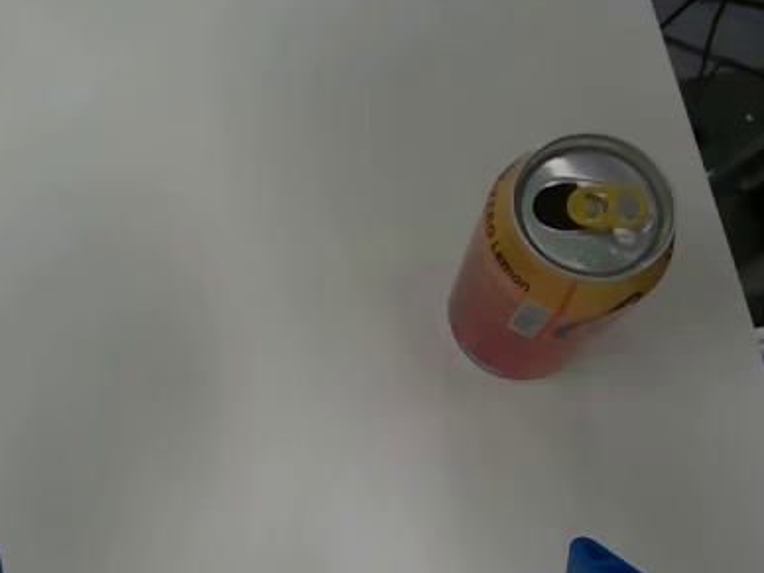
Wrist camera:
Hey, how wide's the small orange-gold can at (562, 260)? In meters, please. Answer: 0.062 m
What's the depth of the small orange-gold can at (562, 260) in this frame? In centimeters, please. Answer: 25.6 cm
